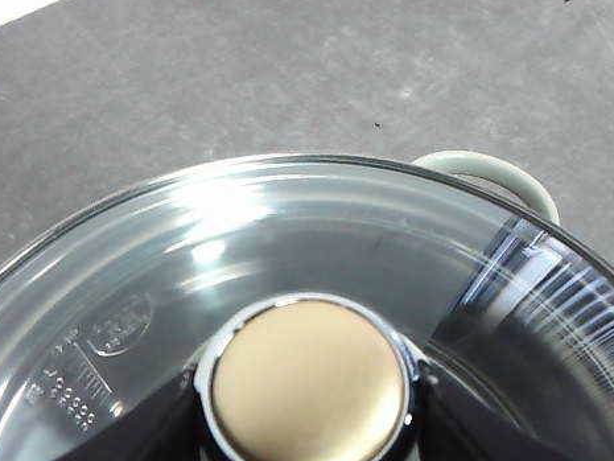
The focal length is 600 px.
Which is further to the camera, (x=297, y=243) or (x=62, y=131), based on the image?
(x=62, y=131)

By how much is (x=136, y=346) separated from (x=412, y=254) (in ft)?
0.320

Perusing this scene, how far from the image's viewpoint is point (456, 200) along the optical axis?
0.207m

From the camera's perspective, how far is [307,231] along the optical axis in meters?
0.206

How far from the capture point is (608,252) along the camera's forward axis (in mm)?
366

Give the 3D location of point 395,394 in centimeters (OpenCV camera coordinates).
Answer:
(1.6, 2.9, 10.5)

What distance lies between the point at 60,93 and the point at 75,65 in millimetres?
32

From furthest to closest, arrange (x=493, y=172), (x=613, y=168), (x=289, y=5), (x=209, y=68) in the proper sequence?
(x=289, y=5), (x=209, y=68), (x=613, y=168), (x=493, y=172)

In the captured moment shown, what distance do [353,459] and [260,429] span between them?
1.6 centimetres

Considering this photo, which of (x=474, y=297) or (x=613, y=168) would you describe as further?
(x=613, y=168)

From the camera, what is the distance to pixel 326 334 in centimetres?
11.2

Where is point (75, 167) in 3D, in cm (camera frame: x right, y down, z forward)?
(-15.8, -4.3, 41.3)

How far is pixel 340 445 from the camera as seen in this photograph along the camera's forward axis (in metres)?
0.098

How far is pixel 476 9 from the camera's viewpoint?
0.507 metres

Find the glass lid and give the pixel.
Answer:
[141, 275]

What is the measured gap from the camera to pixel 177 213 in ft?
0.658

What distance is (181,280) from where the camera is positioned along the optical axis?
0.655 ft

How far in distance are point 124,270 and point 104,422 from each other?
0.161 ft
